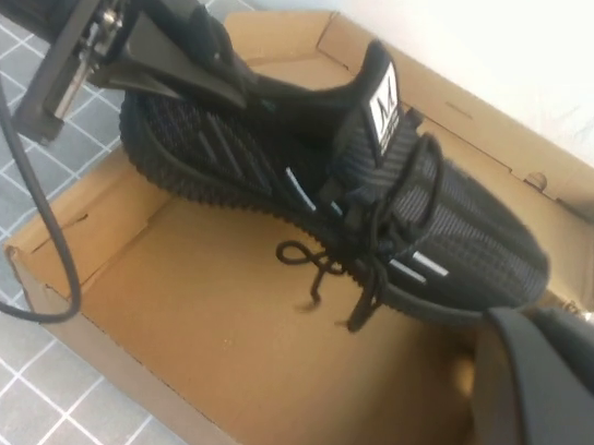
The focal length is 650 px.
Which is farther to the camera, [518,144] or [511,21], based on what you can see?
[518,144]

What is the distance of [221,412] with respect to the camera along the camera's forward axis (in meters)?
0.496

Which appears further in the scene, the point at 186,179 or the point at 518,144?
the point at 518,144

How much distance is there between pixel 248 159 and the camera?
0.346 meters

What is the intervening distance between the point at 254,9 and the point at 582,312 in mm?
471

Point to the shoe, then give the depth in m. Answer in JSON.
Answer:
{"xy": [347, 204], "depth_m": 0.337}

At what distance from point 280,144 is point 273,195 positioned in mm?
28

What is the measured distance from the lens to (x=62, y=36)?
0.912 feet

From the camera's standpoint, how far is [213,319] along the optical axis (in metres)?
0.532

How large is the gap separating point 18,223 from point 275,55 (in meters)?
0.265

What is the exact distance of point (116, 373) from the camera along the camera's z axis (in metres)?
0.456

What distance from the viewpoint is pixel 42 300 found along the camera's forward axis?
43.1cm

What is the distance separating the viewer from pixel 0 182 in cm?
56.3

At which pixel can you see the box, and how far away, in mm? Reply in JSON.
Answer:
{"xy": [206, 335], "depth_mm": 524}

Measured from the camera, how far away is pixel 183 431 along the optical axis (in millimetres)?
454

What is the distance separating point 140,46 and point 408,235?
16.1 centimetres

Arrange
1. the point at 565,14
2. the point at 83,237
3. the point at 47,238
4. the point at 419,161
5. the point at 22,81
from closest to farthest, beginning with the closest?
the point at 419,161
the point at 47,238
the point at 83,237
the point at 565,14
the point at 22,81

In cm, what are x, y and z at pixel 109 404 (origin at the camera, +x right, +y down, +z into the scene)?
(-14.0, 13.6, 48.6)

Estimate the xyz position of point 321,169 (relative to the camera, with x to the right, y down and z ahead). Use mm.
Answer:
(13, -27, 336)
